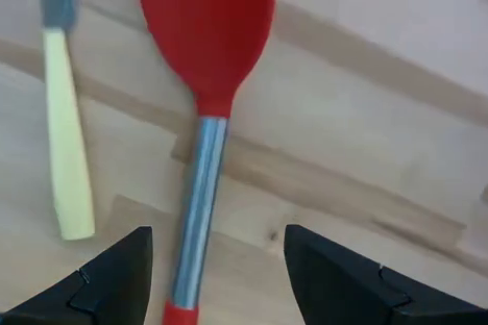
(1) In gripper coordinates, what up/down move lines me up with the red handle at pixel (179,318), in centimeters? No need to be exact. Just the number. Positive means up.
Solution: -8
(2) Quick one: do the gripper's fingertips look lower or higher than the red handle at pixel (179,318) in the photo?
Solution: higher
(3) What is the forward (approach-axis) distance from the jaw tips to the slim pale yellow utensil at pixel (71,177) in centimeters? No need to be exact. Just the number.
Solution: 8
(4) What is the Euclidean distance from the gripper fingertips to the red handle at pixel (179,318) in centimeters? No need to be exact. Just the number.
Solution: 10
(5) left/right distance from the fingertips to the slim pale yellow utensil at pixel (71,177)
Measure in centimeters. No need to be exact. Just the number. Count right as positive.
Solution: -8
